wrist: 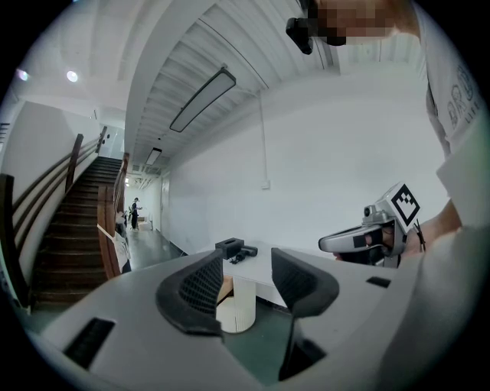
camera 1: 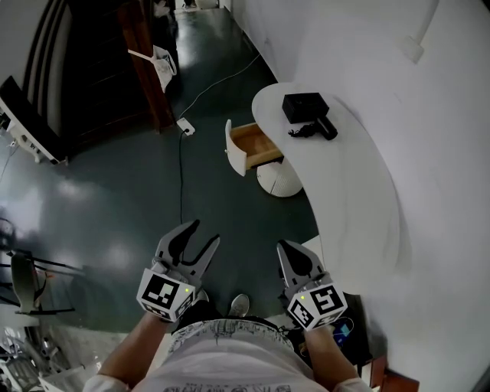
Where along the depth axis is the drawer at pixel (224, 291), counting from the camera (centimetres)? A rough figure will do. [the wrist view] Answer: 61 centimetres.
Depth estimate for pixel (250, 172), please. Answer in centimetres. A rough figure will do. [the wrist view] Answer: 124 centimetres.
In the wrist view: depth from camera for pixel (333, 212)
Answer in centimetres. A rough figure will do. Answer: 74 centimetres.
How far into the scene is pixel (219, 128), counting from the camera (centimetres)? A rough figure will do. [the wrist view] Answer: 166 centimetres.
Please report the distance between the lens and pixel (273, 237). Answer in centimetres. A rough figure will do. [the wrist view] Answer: 102 centimetres.
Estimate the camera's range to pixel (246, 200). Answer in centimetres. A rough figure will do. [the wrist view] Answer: 125 centimetres.
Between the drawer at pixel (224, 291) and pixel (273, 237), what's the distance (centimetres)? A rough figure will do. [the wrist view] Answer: 62 centimetres.
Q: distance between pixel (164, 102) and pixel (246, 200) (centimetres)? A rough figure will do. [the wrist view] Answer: 184 centimetres.
